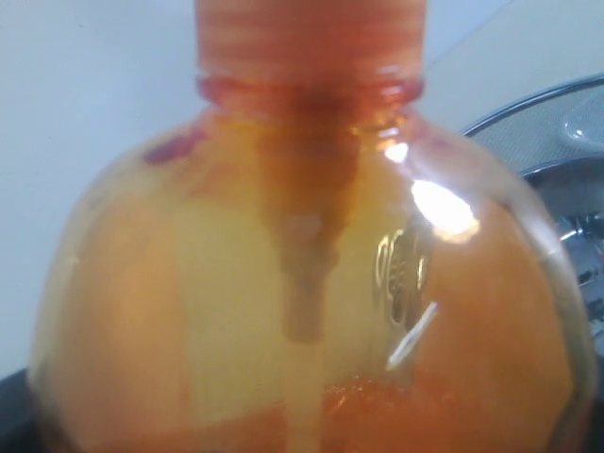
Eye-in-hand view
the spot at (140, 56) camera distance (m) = 0.381
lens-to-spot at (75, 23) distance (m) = 0.352
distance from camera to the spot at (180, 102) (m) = 0.401
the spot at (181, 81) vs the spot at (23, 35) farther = spot at (181, 81)
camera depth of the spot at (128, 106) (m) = 0.384
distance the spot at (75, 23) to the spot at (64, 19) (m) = 0.007
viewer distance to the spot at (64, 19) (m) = 0.350
